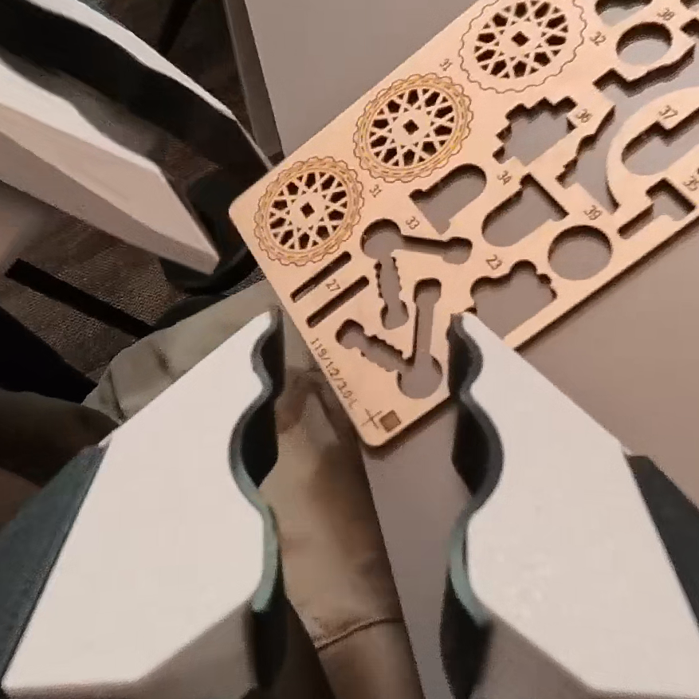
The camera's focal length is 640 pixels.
Where along the depth axis is the spot at (x=104, y=464), counting from the camera, in cm? Number only.
9
Where along the depth axis is the spot at (x=669, y=390), counting from the camera, in cm? Number only.
13
Where along the depth axis is the spot at (x=193, y=13), counting from the camera, in cm? Number only.
141
Where along the depth axis is the spot at (x=433, y=624), counting from the camera, in cm? Number only.
14
Where along the depth axis is the spot at (x=362, y=118), counting from the camera, in cm? Number only.
19
Where along the depth axis is the spot at (x=12, y=225), counting from the camera, in cm? Number only.
17
